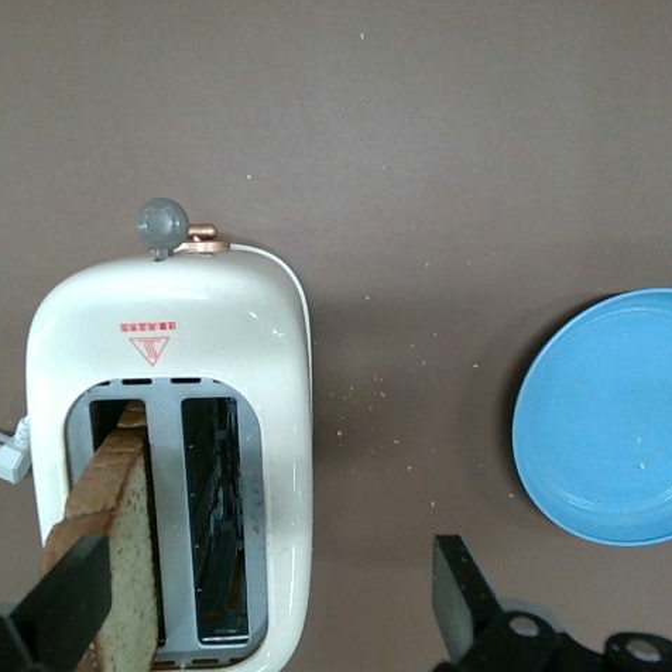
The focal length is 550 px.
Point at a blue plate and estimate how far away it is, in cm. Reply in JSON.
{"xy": [634, 417], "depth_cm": 41.8}
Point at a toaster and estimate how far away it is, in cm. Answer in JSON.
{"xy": [192, 329], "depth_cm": 23.6}
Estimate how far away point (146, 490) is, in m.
0.254
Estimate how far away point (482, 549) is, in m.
0.442
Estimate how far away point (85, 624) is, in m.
0.133
